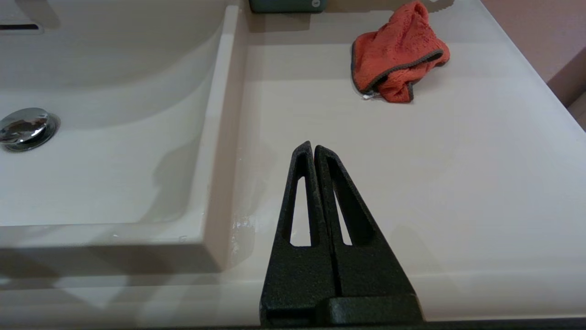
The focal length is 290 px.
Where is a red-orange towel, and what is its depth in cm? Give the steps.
Pixel: (397, 69)
Endpoints: (356, 89), (435, 33)
Span in pixels = √((435 - 356)² + (89 - 33)²) = 97 px
True span ≈ 11.4 cm
Depth = focal length · true span / span in pixels = 290 · 11.4 / 97 = 34.1 cm
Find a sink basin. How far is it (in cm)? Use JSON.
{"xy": [105, 173], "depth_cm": 33.9}
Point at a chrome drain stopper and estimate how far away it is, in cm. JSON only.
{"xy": [22, 127], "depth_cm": 40.2}
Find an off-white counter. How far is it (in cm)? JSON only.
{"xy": [412, 173], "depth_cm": 28.3}
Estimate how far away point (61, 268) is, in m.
0.21
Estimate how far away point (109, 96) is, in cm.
44.0
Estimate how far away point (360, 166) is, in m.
0.29
